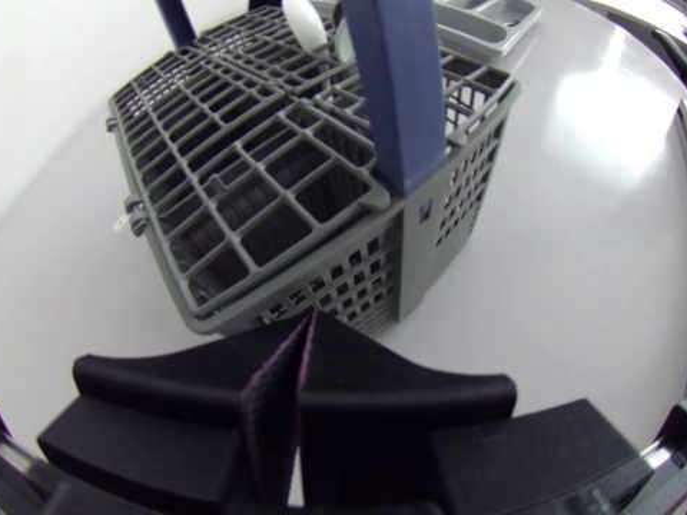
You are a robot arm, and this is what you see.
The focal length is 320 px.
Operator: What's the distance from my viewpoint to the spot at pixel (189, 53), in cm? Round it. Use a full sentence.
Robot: In camera coordinates, the spot at pixel (189, 53) has a depth of 16 cm.
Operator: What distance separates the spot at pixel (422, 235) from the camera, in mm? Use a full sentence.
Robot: From the lens, the spot at pixel (422, 235) is about 122 mm away.
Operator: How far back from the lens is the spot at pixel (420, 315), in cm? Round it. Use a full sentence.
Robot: From where the picture was taken, the spot at pixel (420, 315) is about 19 cm away.
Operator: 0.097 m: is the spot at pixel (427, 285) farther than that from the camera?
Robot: yes
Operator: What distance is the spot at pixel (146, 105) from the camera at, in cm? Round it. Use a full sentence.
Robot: From the lens, the spot at pixel (146, 105) is about 13 cm away.
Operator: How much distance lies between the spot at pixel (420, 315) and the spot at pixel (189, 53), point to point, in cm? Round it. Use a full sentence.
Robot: The 3D distance between the spot at pixel (420, 315) and the spot at pixel (189, 53) comes to 22 cm.
